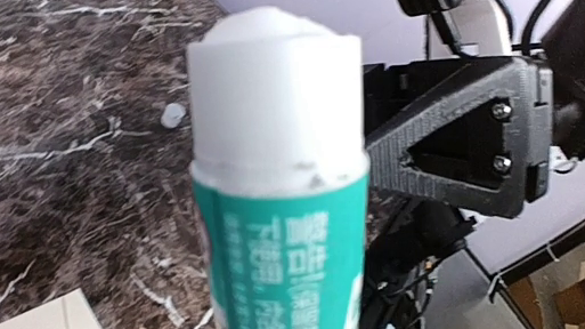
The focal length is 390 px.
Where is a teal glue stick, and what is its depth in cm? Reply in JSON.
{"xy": [281, 161], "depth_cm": 4.3}
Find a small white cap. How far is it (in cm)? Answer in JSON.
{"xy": [275, 79], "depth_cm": 4.1}
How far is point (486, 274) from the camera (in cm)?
74.3
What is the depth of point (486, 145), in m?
0.141
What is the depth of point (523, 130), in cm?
13.7
